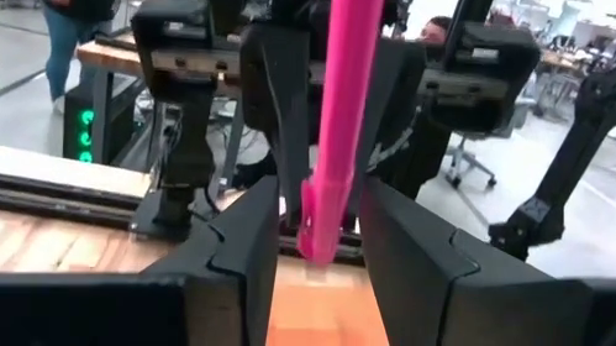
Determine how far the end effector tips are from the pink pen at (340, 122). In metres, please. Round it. 0.03 m
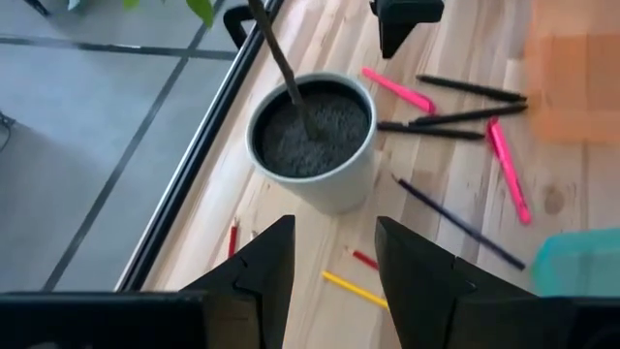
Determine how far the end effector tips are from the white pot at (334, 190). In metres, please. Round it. 0.21 m
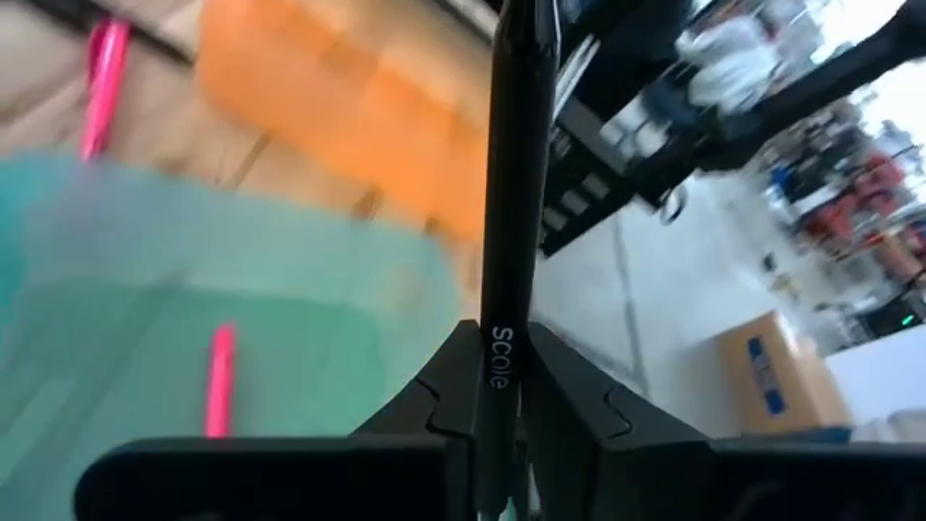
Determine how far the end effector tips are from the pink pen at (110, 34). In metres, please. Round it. 0.31 m
